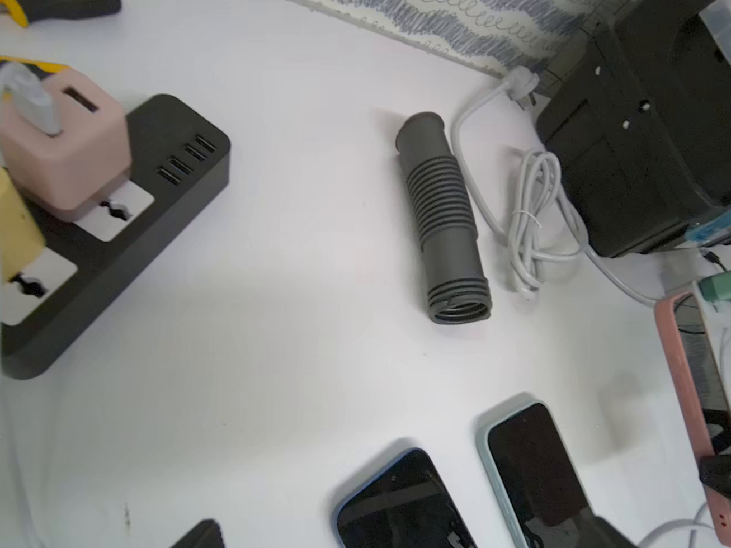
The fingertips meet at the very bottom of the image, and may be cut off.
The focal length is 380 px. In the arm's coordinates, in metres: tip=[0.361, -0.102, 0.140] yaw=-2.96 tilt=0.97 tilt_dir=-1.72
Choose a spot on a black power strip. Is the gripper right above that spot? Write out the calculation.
Black power strip: pixel (102, 249)
Where the gripper would land: (300, 522)
Gap right in the picture ≈ -0.110 m
Gap up in the picture ≈ 0.110 m
Picture right, in the arm's axes = (cos(yaw), sin(yaw)) = (cos(-2.96), sin(-2.96)) = (-0.984, -0.181)
Picture up, in the arm's axes = (-sin(yaw), cos(yaw)) = (0.181, -0.984)
Move = gap right × picture right + gap up × picture up = -0.110 × (-0.984, -0.181) + 0.110 × (0.181, -0.984) = (0.128, -0.088) m
New position = tip + move = (0.361, -0.102) + (0.128, -0.088) = (0.489, -0.190) m
Length of the move = √(0.128² + (-0.088)²) = 0.155 m
Lined up (within 0.02 m)? 0.155 ≥ 0.02, so no
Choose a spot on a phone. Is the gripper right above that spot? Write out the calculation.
Phone: pixel (695, 405)
Where the gripper would land: (300, 522)
Gap right in the picture ≈ 0.237 m
Gap up in the picture ≈ 0.064 m
Picture right, in the arm's axes = (cos(yaw), sin(yaw)) = (cos(-2.96), sin(-2.96)) = (-0.984, -0.181)
Picture up, in the arm's axes = (-sin(yaw), cos(yaw)) = (0.181, -0.984)
Move = gap right × picture right + gap up × picture up = 0.237 × (-0.984, -0.181) + 0.064 × (0.181, -0.984) = (-0.222, -0.106) m
New position = tip + move = (0.361, -0.102) + (-0.222, -0.106) = (0.139, -0.208) m
Length of the move = √((-0.222)² + (-0.106)²) = 0.246 m
Lined up (within 0.02 m)? 0.246 ≥ 0.02, so no
